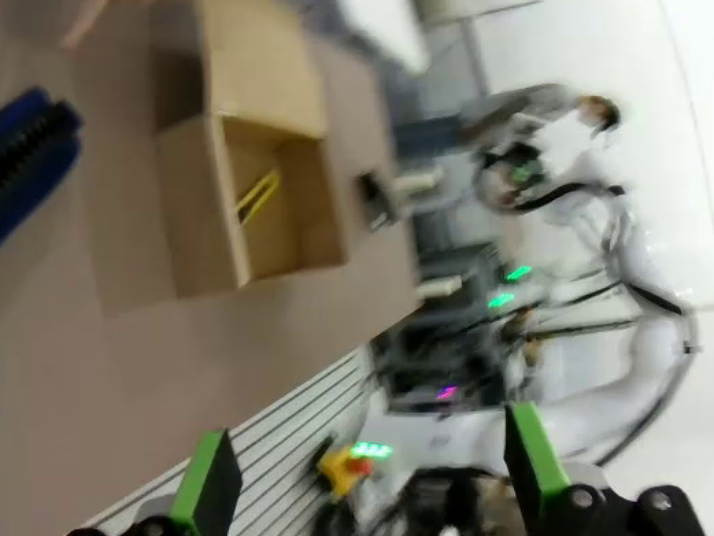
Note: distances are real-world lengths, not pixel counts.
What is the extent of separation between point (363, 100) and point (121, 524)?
911 mm

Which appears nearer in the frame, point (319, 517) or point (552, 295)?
point (319, 517)

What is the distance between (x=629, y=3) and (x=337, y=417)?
4071mm

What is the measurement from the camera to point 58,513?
325 millimetres

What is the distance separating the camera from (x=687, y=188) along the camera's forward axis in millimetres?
3294

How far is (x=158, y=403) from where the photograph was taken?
45.1 centimetres

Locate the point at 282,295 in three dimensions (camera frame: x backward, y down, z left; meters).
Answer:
(-0.674, 0.037, 0.101)

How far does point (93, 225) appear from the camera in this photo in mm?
413

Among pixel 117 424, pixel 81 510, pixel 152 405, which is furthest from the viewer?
pixel 152 405

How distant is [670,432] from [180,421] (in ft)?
14.26

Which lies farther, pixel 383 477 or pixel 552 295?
pixel 552 295

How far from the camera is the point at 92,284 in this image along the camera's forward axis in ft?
1.33

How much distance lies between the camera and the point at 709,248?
3262 millimetres

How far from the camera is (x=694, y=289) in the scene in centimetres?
336.6

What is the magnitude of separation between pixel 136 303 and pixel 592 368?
101.15 inches

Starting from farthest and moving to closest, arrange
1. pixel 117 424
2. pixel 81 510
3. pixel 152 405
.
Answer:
pixel 152 405
pixel 117 424
pixel 81 510

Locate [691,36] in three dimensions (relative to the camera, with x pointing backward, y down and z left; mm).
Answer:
(-3057, -1898, -2683)

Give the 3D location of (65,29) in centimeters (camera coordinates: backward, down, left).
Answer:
(-38.9, -23.6, 28.5)

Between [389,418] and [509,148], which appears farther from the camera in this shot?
[389,418]

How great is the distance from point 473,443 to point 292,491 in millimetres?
363

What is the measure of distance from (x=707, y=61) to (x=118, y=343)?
14.277 ft

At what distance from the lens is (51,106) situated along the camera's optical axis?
303mm

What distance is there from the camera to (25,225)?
0.35 meters
